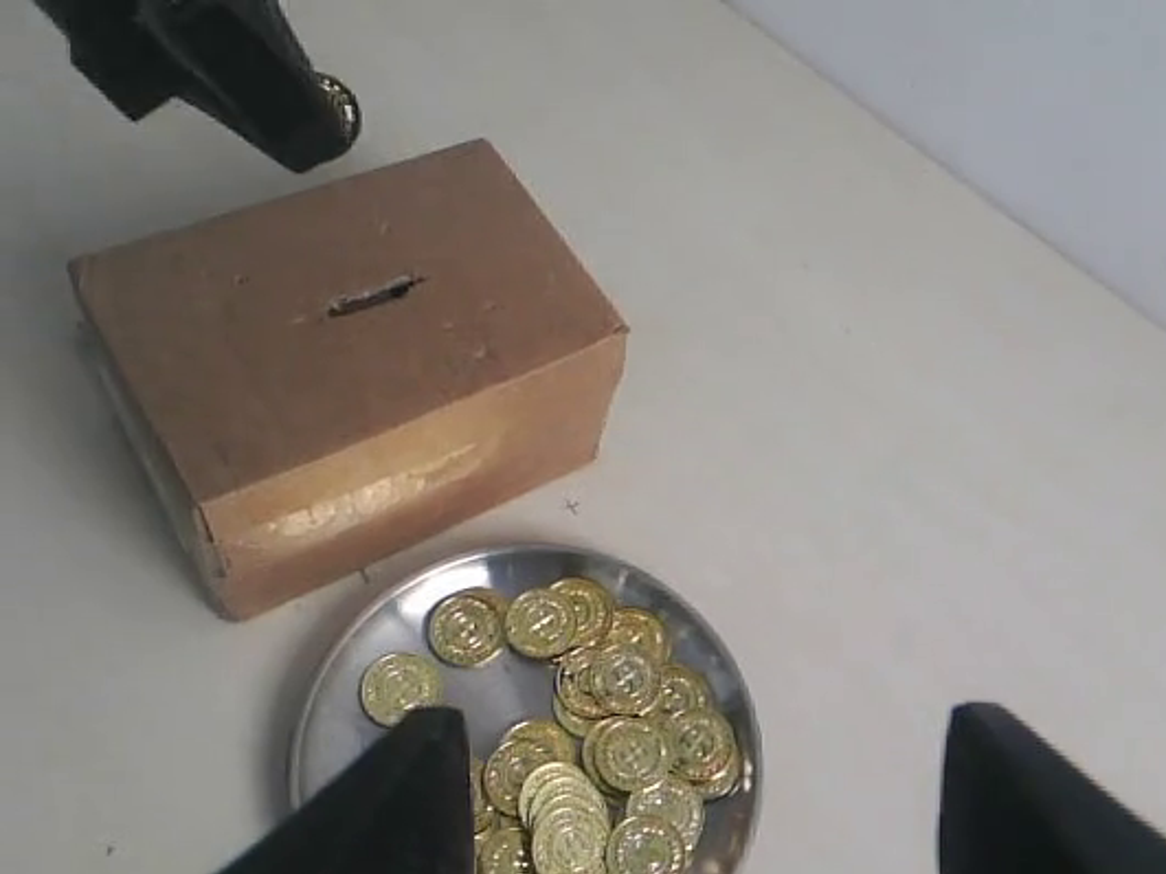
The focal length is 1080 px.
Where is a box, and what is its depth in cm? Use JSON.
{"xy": [350, 396], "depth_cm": 43.9}
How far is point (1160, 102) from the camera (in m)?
0.621
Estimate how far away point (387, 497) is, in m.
0.476
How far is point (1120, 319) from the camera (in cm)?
70.5
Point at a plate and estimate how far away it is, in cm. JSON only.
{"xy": [332, 721], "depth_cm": 46.9}
